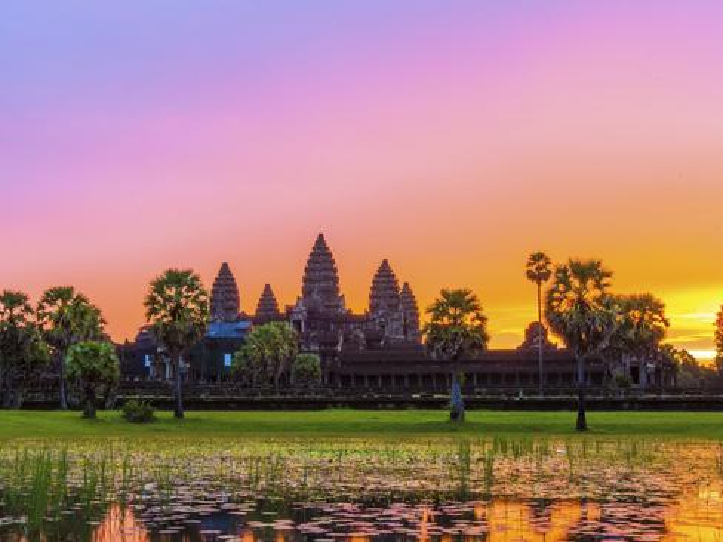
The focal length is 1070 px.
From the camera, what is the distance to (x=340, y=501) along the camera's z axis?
2059cm

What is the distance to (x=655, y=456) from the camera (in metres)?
35.1

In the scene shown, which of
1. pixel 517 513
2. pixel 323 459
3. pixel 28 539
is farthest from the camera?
pixel 323 459

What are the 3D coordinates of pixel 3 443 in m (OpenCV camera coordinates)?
(-14.46, 6.98, 42.79)

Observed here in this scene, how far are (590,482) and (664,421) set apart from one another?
44.5 meters

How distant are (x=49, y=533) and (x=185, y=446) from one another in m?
25.0

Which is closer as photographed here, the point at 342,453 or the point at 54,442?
the point at 342,453

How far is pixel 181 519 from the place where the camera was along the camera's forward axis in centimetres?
1786

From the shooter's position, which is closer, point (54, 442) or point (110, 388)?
point (54, 442)

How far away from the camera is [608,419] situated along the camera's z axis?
7202 cm

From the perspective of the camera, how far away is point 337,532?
53.5 feet

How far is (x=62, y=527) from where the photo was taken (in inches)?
651

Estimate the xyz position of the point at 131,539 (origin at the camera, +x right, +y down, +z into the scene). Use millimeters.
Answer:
(-3358, 3922, 15511)

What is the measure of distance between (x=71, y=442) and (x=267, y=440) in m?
8.44

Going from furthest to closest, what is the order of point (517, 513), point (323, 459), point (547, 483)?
point (323, 459)
point (547, 483)
point (517, 513)

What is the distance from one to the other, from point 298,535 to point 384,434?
134ft

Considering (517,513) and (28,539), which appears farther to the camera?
(517,513)

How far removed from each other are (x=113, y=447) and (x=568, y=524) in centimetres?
2513

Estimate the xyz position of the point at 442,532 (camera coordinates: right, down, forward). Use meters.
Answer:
(1.24, 4.01, 16.52)

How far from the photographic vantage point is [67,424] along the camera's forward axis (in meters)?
61.8

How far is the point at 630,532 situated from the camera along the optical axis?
16455mm

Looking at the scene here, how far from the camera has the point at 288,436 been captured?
2092 inches

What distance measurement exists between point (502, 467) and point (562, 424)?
38.5 m
